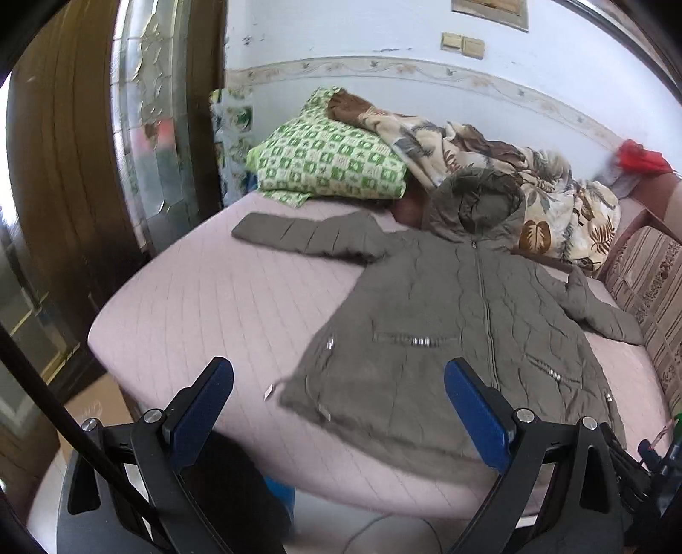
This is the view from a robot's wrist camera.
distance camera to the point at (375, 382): 10.4 inches
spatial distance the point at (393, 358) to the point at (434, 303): 5.6 inches
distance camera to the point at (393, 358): 11.5 inches
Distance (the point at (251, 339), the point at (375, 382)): 6.9 inches
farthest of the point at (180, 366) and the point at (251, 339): the point at (251, 339)
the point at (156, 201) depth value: 33.2 inches
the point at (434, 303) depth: 15.4 inches
